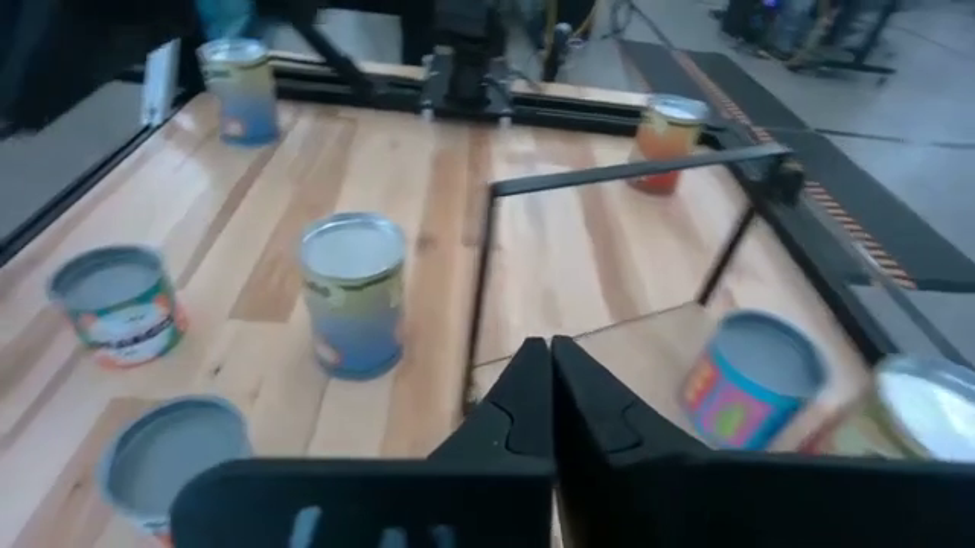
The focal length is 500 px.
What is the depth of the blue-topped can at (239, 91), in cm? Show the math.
True size: about 6.0 cm
Endpoints: (217, 95), (273, 86)
Size in pixels = sqrt((273 - 217)^2 + (95 - 86)^2) = 57 px
Depth = focal length * true size / size in pixels = 500 * 6.0 / 57 = 52.6 cm
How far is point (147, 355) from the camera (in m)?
0.344
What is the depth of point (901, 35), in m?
5.153
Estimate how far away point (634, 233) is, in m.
0.549
